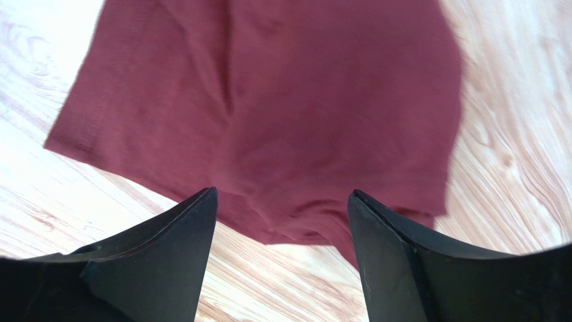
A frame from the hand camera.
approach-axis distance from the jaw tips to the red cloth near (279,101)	3.2 inches
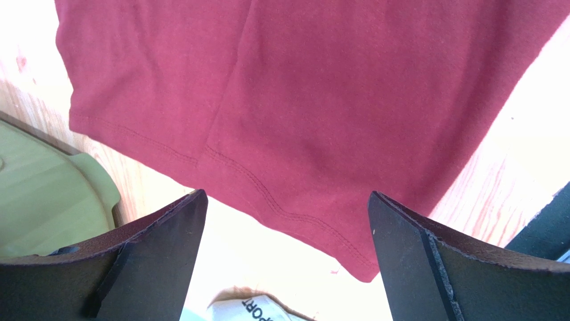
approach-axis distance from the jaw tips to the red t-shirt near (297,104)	2.7 inches
